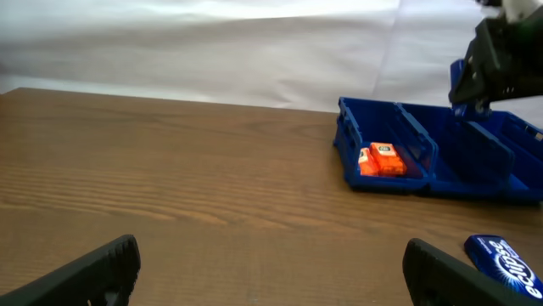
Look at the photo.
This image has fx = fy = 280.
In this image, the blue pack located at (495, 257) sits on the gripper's right.
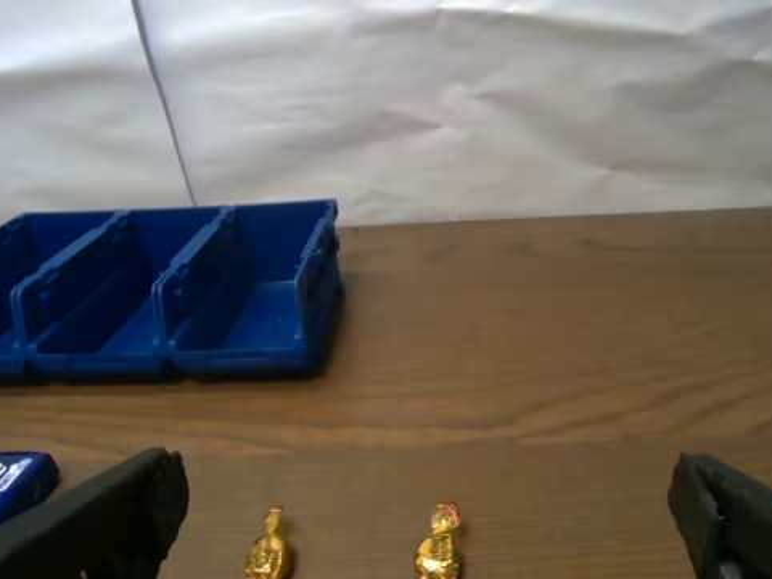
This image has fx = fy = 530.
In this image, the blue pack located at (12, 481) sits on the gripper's left.
